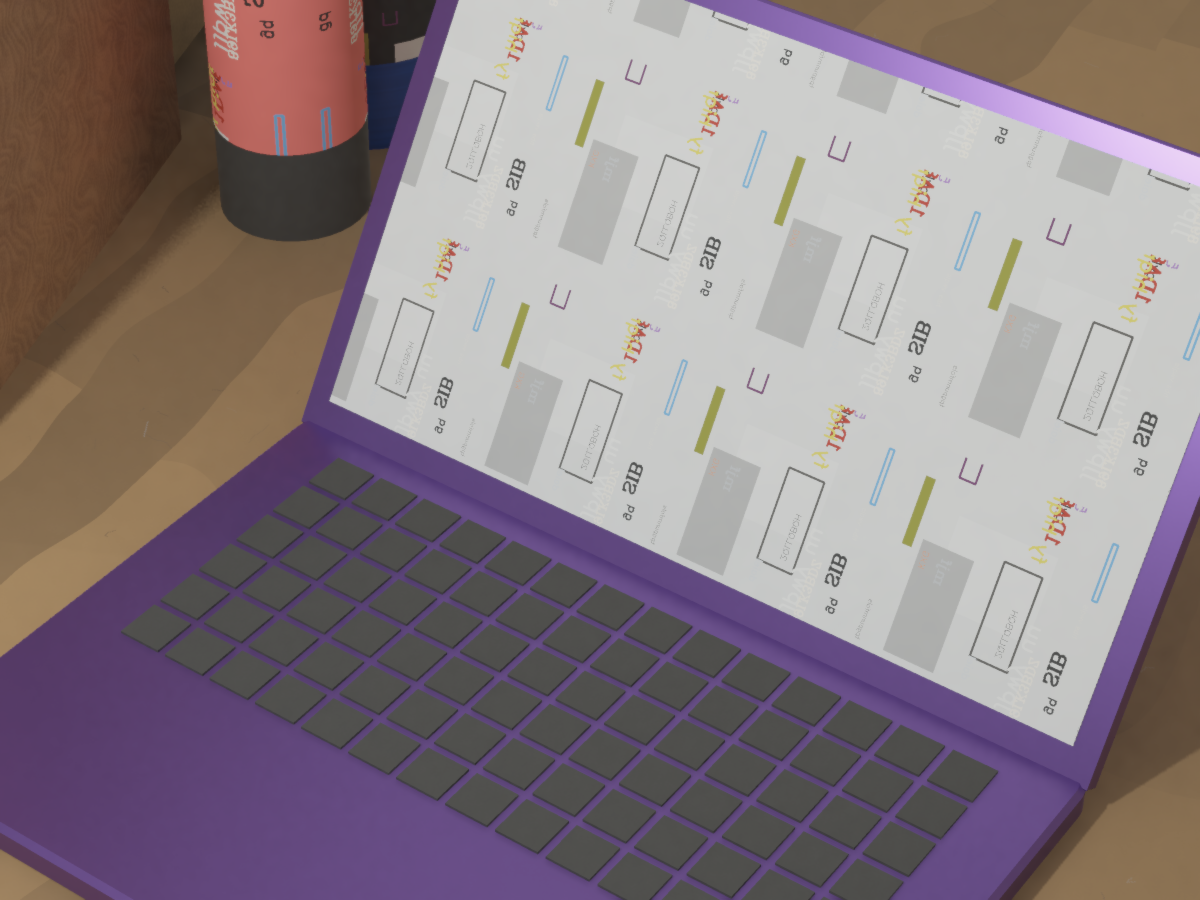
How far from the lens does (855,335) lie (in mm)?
948

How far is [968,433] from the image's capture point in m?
0.929

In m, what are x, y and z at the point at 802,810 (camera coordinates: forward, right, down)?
(0.901, 0.062, 0.110)

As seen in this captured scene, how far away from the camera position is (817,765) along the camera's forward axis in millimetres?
916

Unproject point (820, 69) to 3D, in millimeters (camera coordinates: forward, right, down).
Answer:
(953, 71, -122)

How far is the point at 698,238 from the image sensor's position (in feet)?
3.198

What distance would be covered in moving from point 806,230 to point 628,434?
0.093 m

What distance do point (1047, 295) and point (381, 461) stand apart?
0.250 meters

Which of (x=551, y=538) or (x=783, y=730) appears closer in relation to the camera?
(x=783, y=730)

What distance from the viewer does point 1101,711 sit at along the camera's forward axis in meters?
0.909

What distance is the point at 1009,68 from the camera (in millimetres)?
1264

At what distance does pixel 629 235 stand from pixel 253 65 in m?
0.200

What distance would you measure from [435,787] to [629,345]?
0.171 m

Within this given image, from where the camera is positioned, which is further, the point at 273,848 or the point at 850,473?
the point at 850,473

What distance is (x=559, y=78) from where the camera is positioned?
1.000 meters

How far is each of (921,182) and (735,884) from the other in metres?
0.230

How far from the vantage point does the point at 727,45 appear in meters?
0.969

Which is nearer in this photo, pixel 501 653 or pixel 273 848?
pixel 273 848

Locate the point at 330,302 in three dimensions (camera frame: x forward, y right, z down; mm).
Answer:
(1127, -103, -56)

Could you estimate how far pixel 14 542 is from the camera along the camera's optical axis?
101.6 cm

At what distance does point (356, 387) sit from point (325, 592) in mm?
93
